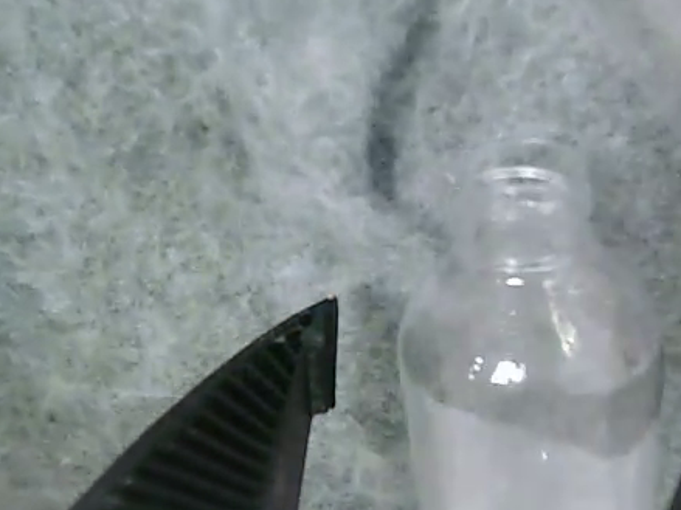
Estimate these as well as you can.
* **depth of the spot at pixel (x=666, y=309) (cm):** 14
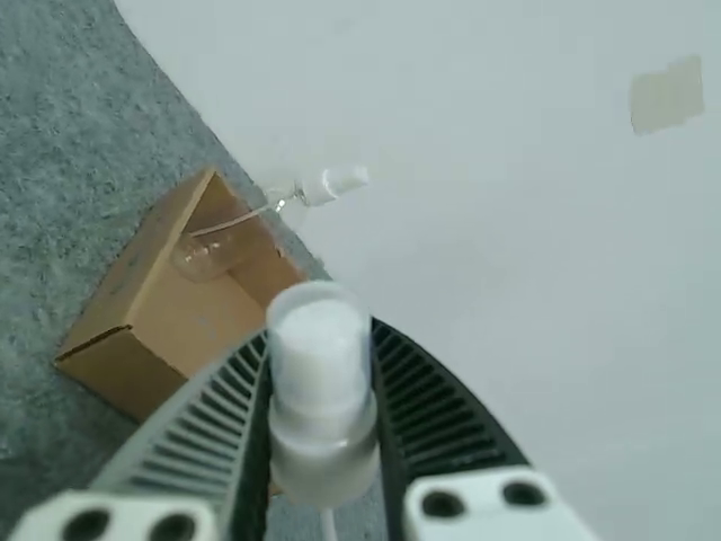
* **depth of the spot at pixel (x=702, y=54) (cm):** 44
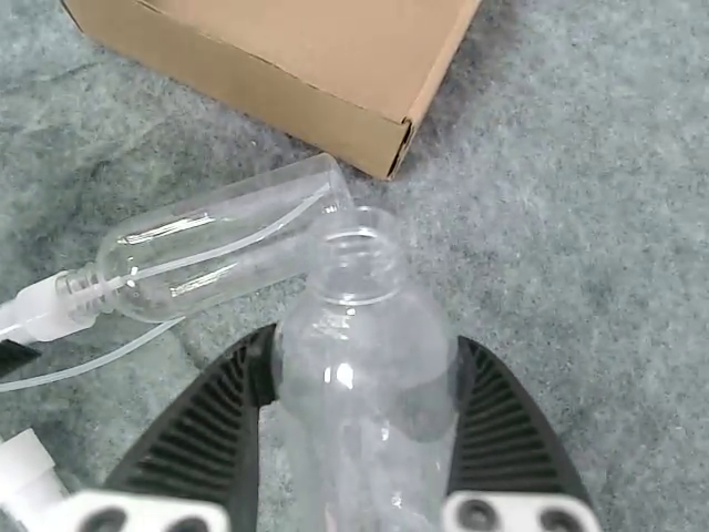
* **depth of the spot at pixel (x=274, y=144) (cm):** 23
